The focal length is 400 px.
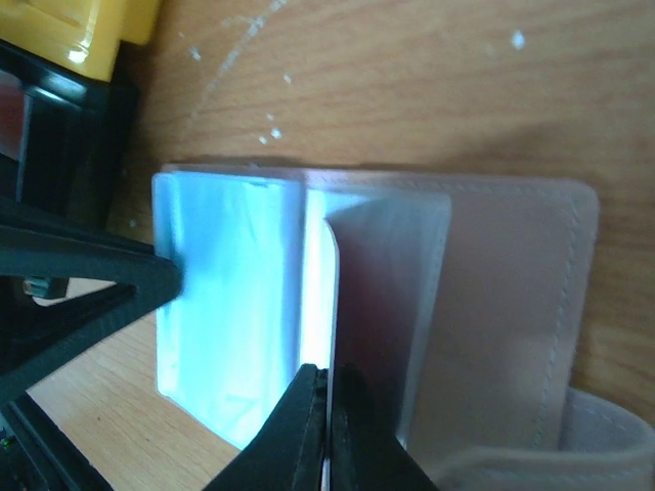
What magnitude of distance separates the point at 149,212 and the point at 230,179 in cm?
7.3

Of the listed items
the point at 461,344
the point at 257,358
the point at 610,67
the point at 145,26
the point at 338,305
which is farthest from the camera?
the point at 145,26

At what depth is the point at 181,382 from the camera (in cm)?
16.7

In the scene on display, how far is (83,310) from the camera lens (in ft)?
0.50

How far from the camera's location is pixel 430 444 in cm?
10.1

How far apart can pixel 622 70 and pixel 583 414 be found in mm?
66

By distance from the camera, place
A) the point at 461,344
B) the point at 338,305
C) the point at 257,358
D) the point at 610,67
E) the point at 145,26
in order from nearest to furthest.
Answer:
the point at 610,67, the point at 461,344, the point at 338,305, the point at 257,358, the point at 145,26

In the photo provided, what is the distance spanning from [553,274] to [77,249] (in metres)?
0.14

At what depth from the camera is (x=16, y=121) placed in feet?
0.77

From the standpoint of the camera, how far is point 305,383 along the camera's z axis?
0.08 metres

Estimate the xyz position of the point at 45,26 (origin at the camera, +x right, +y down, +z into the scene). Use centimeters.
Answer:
(-9.5, -7.3, 13.4)

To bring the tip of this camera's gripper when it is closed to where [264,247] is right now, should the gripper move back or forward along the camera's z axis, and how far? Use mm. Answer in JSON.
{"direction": "forward", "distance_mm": 34}

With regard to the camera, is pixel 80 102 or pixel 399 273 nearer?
pixel 399 273

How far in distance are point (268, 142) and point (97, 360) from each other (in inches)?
8.01

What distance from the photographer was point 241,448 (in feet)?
0.49

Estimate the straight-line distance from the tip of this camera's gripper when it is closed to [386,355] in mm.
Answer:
18

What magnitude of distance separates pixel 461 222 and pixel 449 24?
0.150ft

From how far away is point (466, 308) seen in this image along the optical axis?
9.2 centimetres

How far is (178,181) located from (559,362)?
0.453ft

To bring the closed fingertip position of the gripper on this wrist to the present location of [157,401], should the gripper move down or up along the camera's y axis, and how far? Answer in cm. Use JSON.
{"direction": "down", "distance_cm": 4.8}

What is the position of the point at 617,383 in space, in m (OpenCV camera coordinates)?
(0.056, 0.027, 0.076)

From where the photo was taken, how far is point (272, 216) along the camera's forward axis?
0.13m

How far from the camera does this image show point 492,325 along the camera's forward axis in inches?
3.49

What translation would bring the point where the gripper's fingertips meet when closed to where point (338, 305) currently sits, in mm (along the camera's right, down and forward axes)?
(2, -15, 18)

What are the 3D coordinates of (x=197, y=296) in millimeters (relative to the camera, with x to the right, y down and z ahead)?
(-51, 20, 155)

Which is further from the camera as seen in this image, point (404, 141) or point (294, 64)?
point (294, 64)
